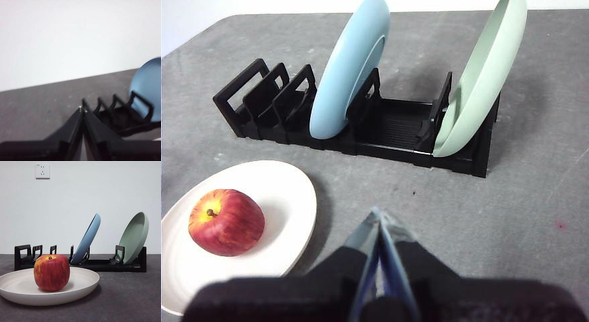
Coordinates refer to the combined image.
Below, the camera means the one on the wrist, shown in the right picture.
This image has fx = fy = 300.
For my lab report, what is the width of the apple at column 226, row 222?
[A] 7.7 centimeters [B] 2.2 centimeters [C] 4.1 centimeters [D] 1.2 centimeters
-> A
